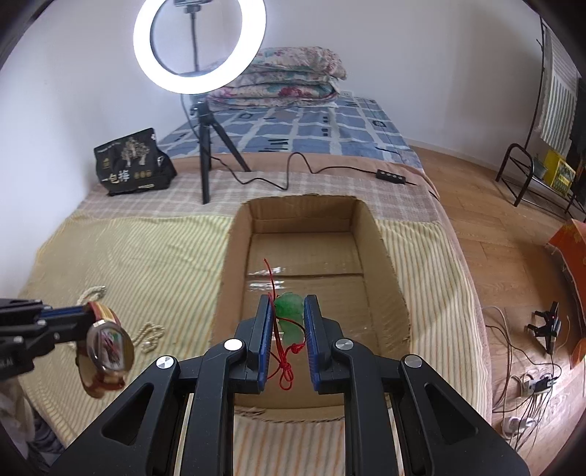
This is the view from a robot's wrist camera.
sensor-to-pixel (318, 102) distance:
94.4 cm
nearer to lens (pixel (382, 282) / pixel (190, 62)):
Pixel (382, 282)
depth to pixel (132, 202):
44.5 cm
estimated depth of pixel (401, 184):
43.1 cm
